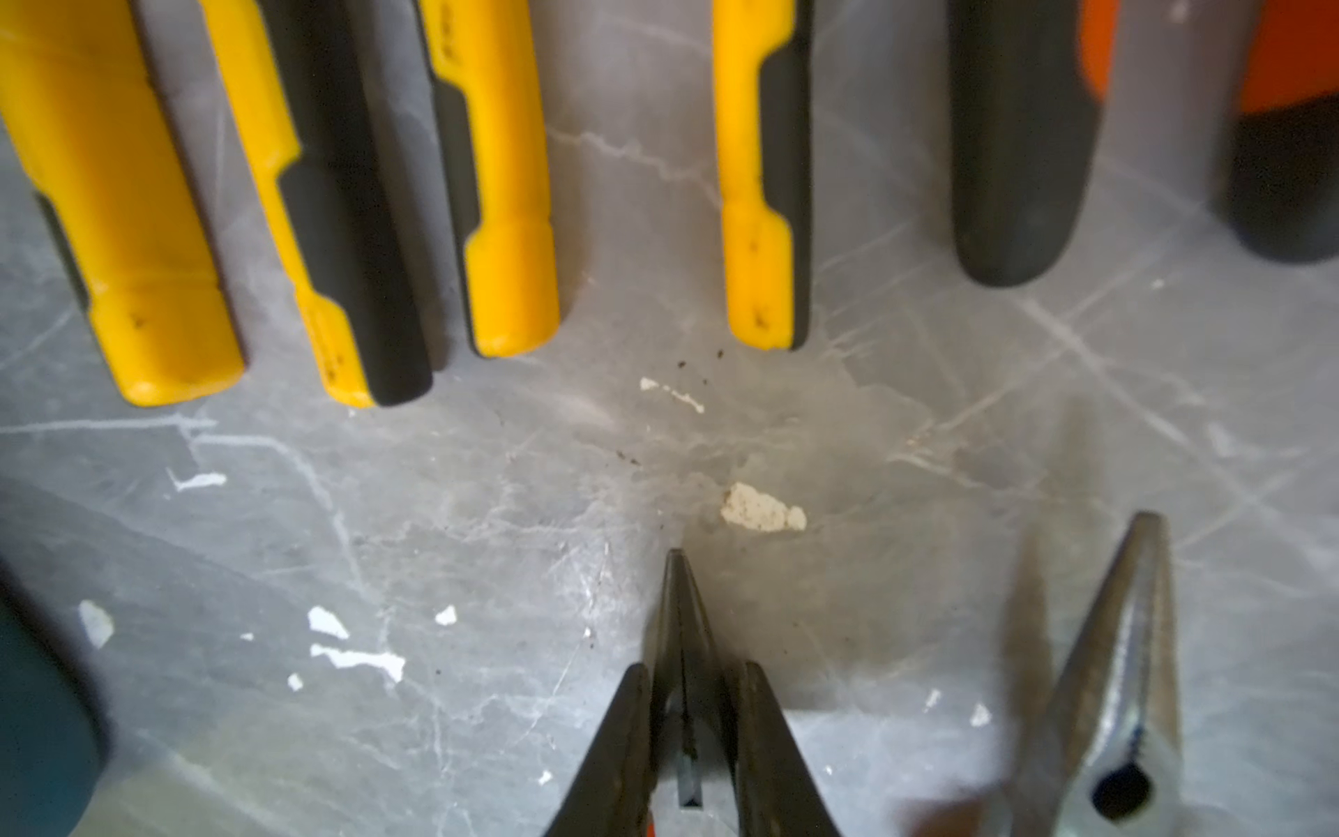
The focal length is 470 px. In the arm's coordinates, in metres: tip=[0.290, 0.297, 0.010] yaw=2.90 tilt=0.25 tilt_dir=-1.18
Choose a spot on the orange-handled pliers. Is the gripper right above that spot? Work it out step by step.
Orange-handled pliers: at (678, 601)
Spot straight below the gripper: (686, 689)
Gap right in the image: about -0.001 m
Gap up in the image: about 0.021 m
Image right, in the arm's axes = (cos(yaw), sin(yaw)) = (cos(2.90), sin(2.90)) = (-0.971, 0.239)
Image up, in the arm's axes = (-sin(yaw), cos(yaw)) = (-0.239, -0.971)
Move = gap right * image right + gap up * image up = -0.001 * (-0.971, 0.239) + 0.021 * (-0.239, -0.971) = (-0.004, -0.021) m
New position = tip + move = (0.290, 0.297) + (-0.004, -0.021) = (0.286, 0.276) m
Distance to move = sqrt((-0.004)^2 + (-0.021)^2) = 0.021 m
Lined up (within 0.02 m)? 0.021 >= 0.02, so no
